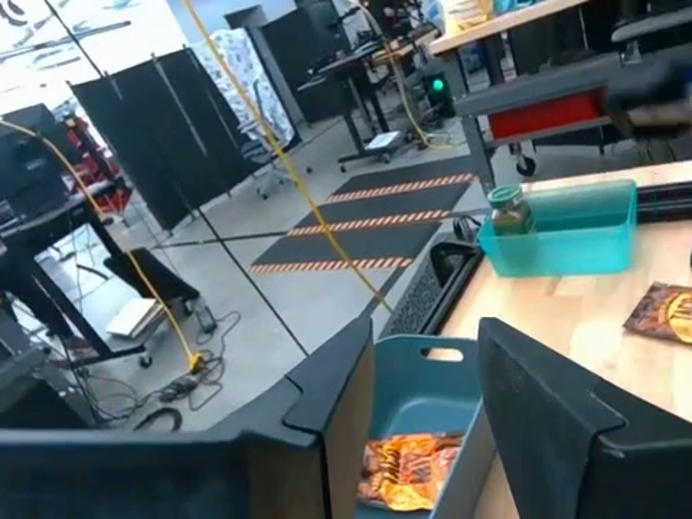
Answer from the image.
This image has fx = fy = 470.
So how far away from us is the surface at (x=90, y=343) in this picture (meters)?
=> approximately 2.947 m
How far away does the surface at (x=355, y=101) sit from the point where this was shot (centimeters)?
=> approximately 503.4 cm
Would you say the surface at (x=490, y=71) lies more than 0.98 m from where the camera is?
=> yes
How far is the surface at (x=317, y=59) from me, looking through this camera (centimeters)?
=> approximately 504.5 cm
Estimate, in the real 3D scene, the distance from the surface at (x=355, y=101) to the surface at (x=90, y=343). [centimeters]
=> approximately 346.3 cm
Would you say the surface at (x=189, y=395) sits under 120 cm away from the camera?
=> no
